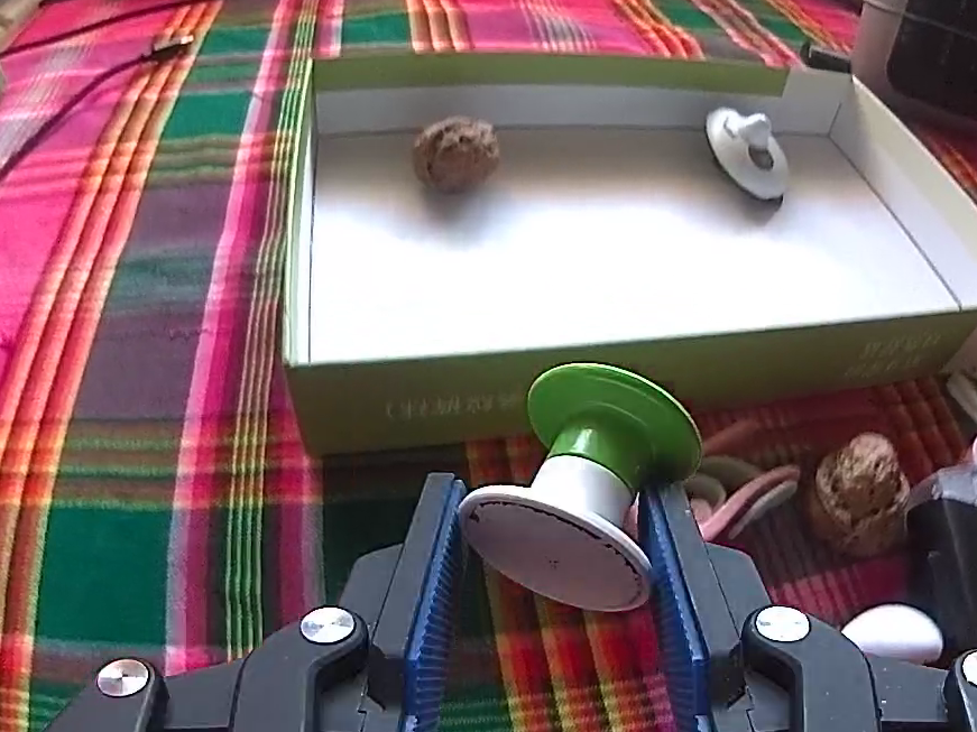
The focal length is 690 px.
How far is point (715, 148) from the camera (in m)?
0.255
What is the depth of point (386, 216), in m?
0.227
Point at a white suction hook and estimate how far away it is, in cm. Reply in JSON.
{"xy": [746, 149], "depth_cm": 25.3}
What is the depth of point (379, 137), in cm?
25.7
